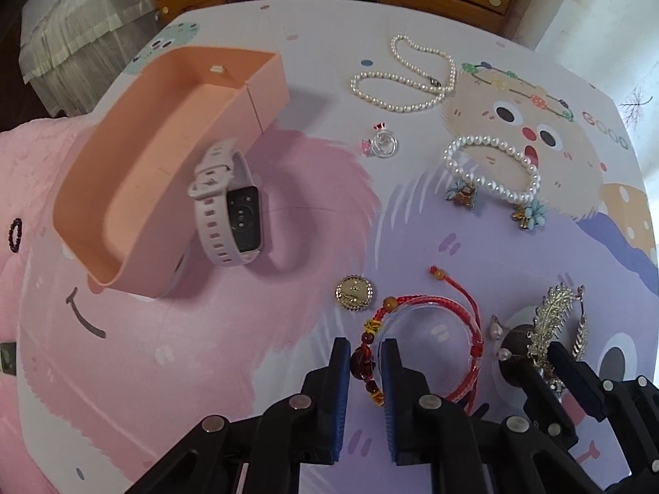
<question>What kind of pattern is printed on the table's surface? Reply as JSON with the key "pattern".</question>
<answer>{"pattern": "cartoon characters"}</answer>
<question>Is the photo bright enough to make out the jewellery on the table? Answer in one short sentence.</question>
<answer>Yes, the light is bright enough to make out the jewellery.</answer>
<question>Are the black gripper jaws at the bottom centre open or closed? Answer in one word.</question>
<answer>Open</answer>
<question>What's the distance to the patterned tablecloth seen at (x=187, y=361) from the camera position? Reply in plain English.</question>
<answer>The image puts the patterned tablecloth seen at (x=187, y=361) at a depth of 14.3 centimetres.</answer>
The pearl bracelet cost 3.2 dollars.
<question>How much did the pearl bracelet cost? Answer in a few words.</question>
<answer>3.2 dollars</answer>
